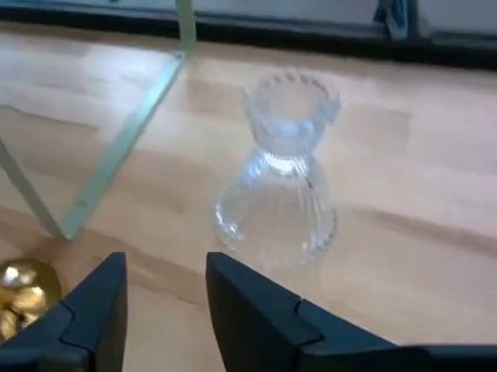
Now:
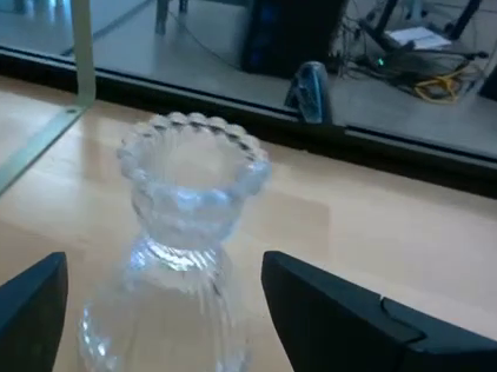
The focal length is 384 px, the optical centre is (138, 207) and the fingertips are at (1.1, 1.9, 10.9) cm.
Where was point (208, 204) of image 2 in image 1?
[301, 130]
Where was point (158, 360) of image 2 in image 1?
[271, 233]
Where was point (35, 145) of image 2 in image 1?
[156, 91]
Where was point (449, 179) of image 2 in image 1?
out of view
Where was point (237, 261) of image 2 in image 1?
[325, 165]
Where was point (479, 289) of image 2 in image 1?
out of view
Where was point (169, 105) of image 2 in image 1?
[262, 37]
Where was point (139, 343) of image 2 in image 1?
[258, 222]
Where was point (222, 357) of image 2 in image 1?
[315, 230]
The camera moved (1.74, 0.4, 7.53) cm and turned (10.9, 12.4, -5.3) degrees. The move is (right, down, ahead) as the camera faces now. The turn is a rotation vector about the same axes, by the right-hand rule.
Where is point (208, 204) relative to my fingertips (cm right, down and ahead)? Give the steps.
Match in image 1: (301, 130)
Lens distortion: small, but there's too little parallax to triangulate reliably
Depth by eye ≈ 11.1 cm
Right of the camera = (x − centre x) × depth ÷ focal length = (208 − 138) × 11.1 ÷ 384 = 2.0 cm
Down from the camera = (y − centre y) × depth ÷ focal length = (204 − 207) × 11.1 ÷ 384 = -0.1 cm
Offset = (right, down, depth) − fingertips = (2.0, -0.1, 11.1) − (1.1, 1.9, 10.9) = (0.9, -2.0, 0.2) cm
Between the fingers? maybe
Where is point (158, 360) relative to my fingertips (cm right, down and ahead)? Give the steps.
Match in image 1: (271, 233)
Lens distortion: small
With the camera's turn undone = (271, 233) rotated by (-10.9, -12.4, 5.3) degrees = (180, 314)
Shift in y = 314 − 360 = -46 px
Pixels from centre = 314 − 207 = 107 px
Depth = (focal length × move down − pixels from centre × move ahead) ÷ shift = (384 × 0.4 − 107 × 7.53) ÷ (-46) = (153.6 − 805.71) ÷ (-46) = -652.11 ÷ (-46) = 14.2 cm
Right of the camera = (x − centre x) × depth ÷ focal length = (158 − 138) × 14.2 ÷ 384 = 0.7 cm
Down from the camera = (y − centre y) × depth ÷ focal length = (360 − 207) × 14.2 ÷ 384 = 5.7 cm
Offset = (right, down, depth) − fingertips = (0.7, 5.7, 14.2) − (1.1, 1.9, 10.9) = (-0.4, 3.8, 3.3) cm
Between the fingers? no
